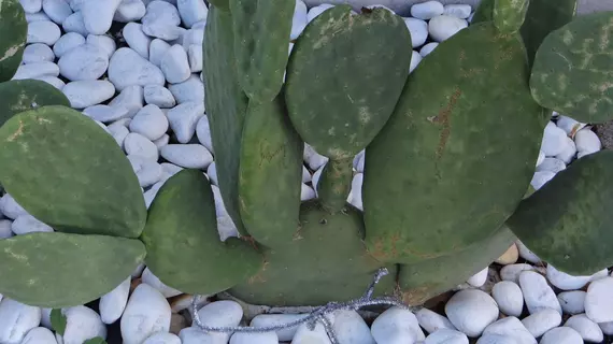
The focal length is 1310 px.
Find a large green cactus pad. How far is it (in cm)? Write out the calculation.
Pixel: (453, 149)
Edges: (397, 261), (509, 36)
Span in pixels = √((509 − 397)² + (261 − 36)²) = 251 px
Actual span ≈ 26.8 cm
Distance from the camera = focal length × actual span / span in pixels = 1310 × 26.8 / 251 = 139.9 cm
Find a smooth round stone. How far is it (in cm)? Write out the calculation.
Pixel: (279, 320)
Edges: (252, 319), (297, 326)
Span in pixels = √((297 − 252)² + (326 − 319)²) = 46 px
Actual span ≈ 5.4 cm
Distance from the camera = focal length × actual span / span in pixels = 1310 × 5.4 / 46 = 153.8 cm
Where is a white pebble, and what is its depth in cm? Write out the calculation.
Pixel: (132, 70)
Edges: (110, 63), (164, 79)
Span in pixels = √((164 − 110)² + (79 − 63)²) = 56 px
Actual span ≈ 8.2 cm
Distance from the camera = focal length × actual span / span in pixels = 1310 × 8.2 / 56 = 191.8 cm
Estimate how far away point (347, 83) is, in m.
1.32
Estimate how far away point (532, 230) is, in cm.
143.6
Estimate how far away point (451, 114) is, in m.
1.37
